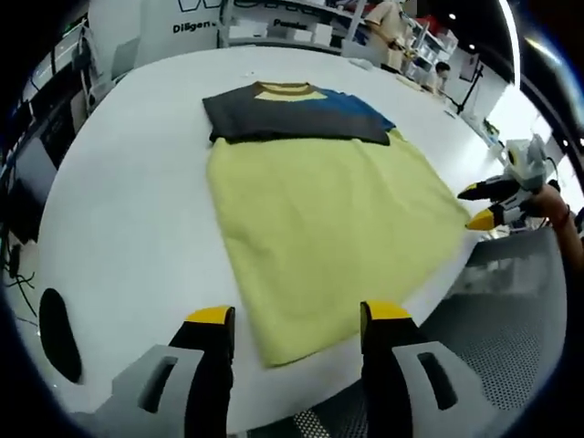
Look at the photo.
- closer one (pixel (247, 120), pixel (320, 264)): Pixel (320, 264).
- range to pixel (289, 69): 454 millimeters.
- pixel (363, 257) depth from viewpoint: 169 millimeters.
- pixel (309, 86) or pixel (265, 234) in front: Pixel (265, 234).
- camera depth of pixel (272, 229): 167 millimeters.
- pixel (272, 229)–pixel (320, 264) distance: 51 millimeters.
